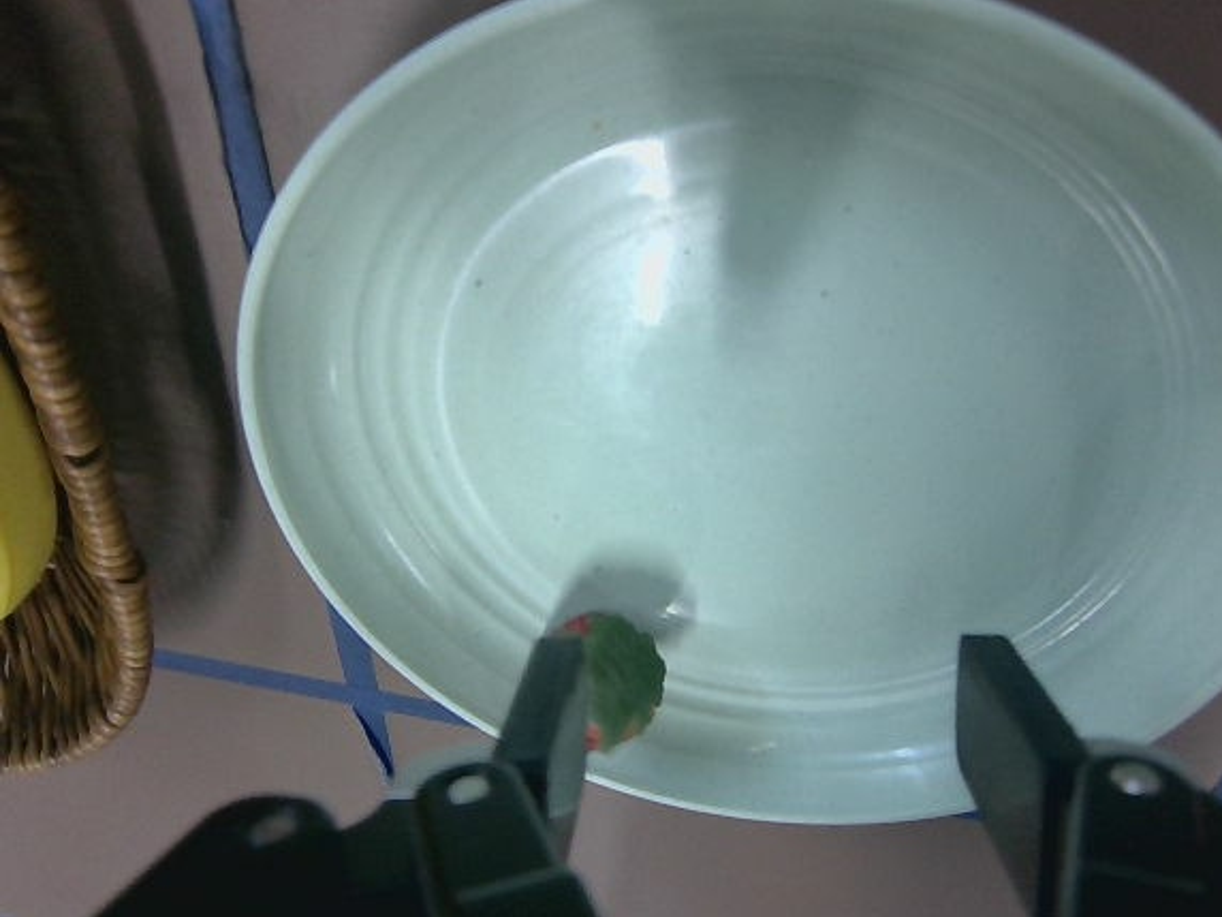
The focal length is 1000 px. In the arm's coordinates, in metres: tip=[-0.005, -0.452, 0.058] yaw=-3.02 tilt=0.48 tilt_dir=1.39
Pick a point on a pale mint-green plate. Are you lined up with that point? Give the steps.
Pale mint-green plate: pixel (855, 358)
Where the gripper would land: (801, 461)
Gap right in the picture ≈ 0.009 m
Gap up in the picture ≈ 0.026 m
Picture right, in the arm's axes = (cos(yaw), sin(yaw)) = (cos(-3.02), sin(-3.02)) = (-0.993, -0.121)
Picture up, in the arm's axes = (-sin(yaw), cos(yaw)) = (0.121, -0.993)
Move = gap right · picture right + gap up · picture up = 0.009 · (-0.993, -0.121) + 0.026 · (0.121, -0.993) = (-0.006, -0.027) m
Goal = tip + move = (-0.005, -0.452) + (-0.006, -0.027) = (-0.011, -0.479) m
Distance to move = √((-0.006)² + (-0.027)²) = 0.028 m
Lined up (within 0.02 m)? 0.028 ≥ 0.02, so no
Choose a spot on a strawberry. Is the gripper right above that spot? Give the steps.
Strawberry: pixel (622, 678)
Where the gripper would land: (801, 461)
Gap right in the picture ≈ -0.036 m
Gap up in the picture ≈ -0.049 m
Picture right, in the arm's axes = (cos(yaw), sin(yaw)) = (cos(-3.02), sin(-3.02)) = (-0.993, -0.121)
Picture up, in the arm's axes = (-sin(yaw), cos(yaw)) = (0.121, -0.993)
Move = gap right · picture right + gap up · picture up = -0.036 · (-0.993, -0.121) + (-0.049) · (0.121, -0.993) = (0.030, 0.053) m
Goal = tip + move = (-0.005, -0.452) + (0.030, 0.053) = (0.025, -0.399) m
Distance to move = √(0.030² + 0.053²) = 0.061 m
Lined up (within 0.02 m)? 0.061 ≥ 0.02, so no
